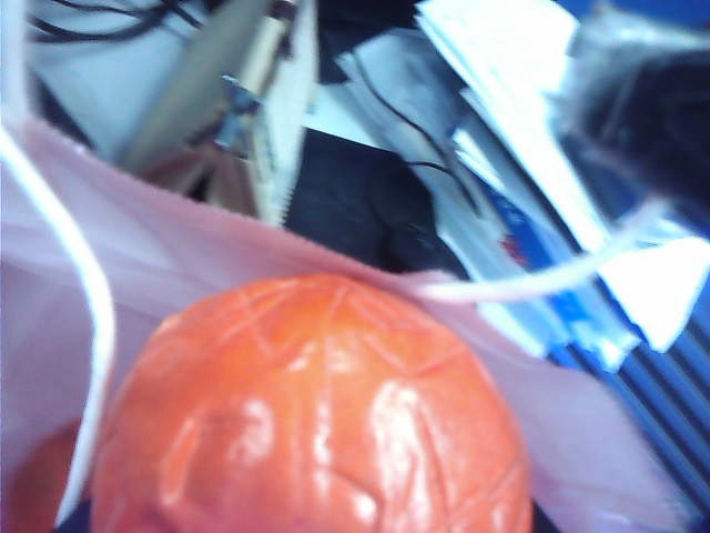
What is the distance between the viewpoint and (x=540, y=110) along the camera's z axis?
0.496 meters

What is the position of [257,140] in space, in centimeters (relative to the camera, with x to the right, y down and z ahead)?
(-6.7, -8.0, 31.5)

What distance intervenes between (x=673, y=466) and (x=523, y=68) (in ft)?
2.523

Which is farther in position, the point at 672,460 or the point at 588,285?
the point at 672,460

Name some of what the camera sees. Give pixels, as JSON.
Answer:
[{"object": "white handle", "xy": [95, 279]}, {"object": "wrinkled glossy orange", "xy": [312, 416]}]

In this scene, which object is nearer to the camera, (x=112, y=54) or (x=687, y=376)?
(x=112, y=54)

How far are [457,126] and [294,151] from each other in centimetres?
17.4

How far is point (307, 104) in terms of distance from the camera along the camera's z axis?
46.7 centimetres

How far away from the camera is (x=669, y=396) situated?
2.744 ft

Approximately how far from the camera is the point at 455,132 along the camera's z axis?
494 millimetres

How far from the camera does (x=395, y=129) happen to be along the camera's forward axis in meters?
0.546

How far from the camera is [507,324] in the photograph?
0.529 m

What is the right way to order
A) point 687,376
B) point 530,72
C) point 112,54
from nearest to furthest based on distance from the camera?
point 112,54, point 530,72, point 687,376

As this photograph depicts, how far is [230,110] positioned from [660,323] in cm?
42.9

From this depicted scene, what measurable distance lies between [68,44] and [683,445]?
1.027 m

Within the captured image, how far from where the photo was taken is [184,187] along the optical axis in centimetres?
33.3

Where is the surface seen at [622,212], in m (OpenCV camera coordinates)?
(0.236, -0.050, 0.463)

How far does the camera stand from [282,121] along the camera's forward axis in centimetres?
37.2
